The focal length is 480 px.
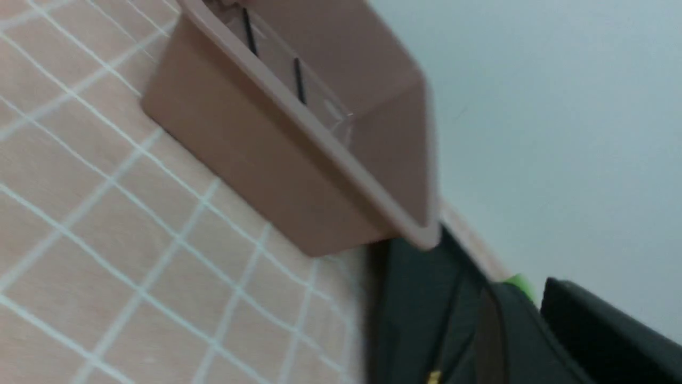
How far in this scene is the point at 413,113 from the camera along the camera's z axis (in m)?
0.460

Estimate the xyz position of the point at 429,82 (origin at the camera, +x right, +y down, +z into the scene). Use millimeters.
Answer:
(90, -121, 506)

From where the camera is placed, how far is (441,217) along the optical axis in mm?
626

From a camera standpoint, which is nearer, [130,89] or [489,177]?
[130,89]

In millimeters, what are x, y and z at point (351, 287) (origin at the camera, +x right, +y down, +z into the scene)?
(6, 71, 380)

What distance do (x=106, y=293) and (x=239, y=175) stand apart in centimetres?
11.7

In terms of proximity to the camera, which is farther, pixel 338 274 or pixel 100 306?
pixel 338 274

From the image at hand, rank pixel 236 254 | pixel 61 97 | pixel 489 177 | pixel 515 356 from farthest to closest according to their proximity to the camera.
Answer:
pixel 489 177 > pixel 236 254 > pixel 61 97 > pixel 515 356

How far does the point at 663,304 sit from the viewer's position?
71.8cm

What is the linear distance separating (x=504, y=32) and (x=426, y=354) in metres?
0.340

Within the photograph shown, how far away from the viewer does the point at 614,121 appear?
1.829 ft

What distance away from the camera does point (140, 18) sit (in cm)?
34.7

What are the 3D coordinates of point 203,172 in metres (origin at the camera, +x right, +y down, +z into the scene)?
(-0.090, -0.017, 0.310)

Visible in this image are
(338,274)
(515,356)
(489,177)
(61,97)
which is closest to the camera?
(515,356)

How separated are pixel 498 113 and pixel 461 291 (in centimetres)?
21.5

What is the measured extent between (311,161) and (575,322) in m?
0.202

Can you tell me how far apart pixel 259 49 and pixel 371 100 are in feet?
0.450

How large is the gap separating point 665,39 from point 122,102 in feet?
1.698

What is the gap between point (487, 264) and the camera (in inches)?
26.43

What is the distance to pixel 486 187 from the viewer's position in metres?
0.642

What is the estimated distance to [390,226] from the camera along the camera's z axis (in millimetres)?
301

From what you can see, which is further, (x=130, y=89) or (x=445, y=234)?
(x=445, y=234)

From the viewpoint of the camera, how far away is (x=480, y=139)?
1.965ft
